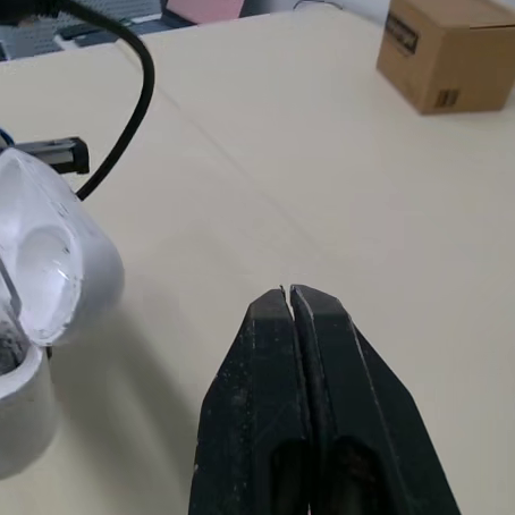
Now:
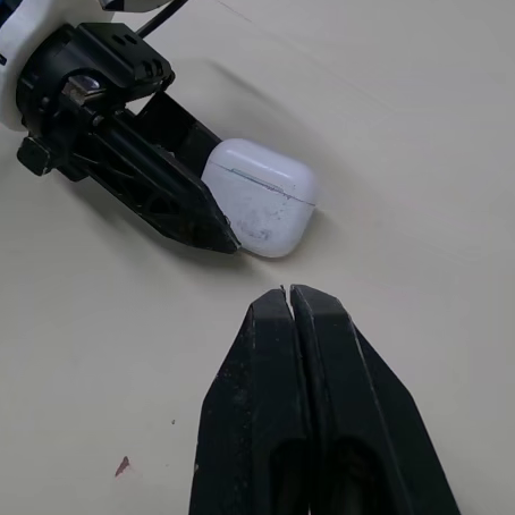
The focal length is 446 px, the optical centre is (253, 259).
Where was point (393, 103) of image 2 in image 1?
[404, 334]
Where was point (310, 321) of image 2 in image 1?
on the gripper
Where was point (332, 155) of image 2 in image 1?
hidden
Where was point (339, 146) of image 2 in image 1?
hidden
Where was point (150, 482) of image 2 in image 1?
out of view
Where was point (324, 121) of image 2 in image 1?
hidden
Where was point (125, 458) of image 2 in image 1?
out of view
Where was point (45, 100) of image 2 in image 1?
moved
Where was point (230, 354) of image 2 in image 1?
on the gripper
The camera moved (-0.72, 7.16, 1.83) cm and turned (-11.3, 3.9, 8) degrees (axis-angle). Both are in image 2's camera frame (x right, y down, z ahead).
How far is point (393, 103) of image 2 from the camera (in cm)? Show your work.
Match in image 1: (404, 334)
Lens distortion: small
With the camera's turn undone = (404, 334) rotated by (11.3, -3.9, -8) degrees = (372, 226)
Parallax in y = 226 - 103 = 123 px
Pixels from centre = 226 - 259 = -33 px
Depth = (focal length * move down - pixels from centre * move ahead) / parallax = (446 * 7.16 - (-33) * 1.83) / 123 = (3193.36 - (-60.39)) / 123 = 3253.75 / 123 = 26.5 cm
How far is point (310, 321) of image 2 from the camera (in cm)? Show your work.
Match in image 1: it moves with the camera, so can't triangulate
Depth ≈ 7.7 cm
